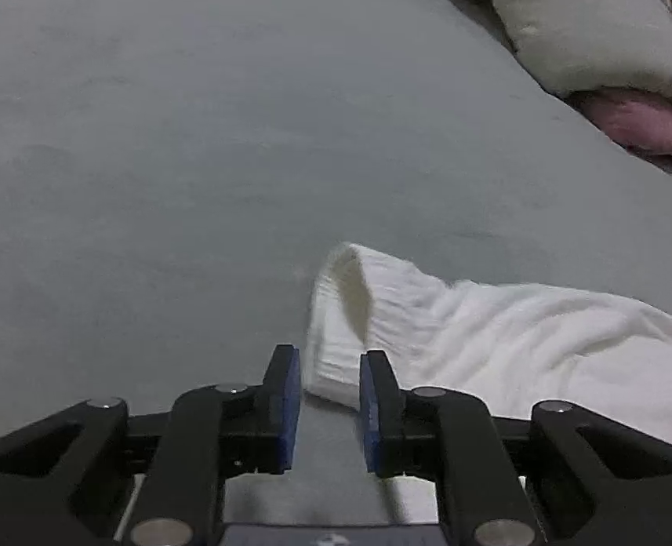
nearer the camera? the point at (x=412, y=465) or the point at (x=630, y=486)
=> The point at (x=630, y=486) is nearer the lens.
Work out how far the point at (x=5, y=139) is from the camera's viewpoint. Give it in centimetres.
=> Around 27.0 cm.
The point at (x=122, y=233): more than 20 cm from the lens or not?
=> Yep.
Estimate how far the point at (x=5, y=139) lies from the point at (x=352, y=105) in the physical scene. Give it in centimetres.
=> I get 28.0 cm.
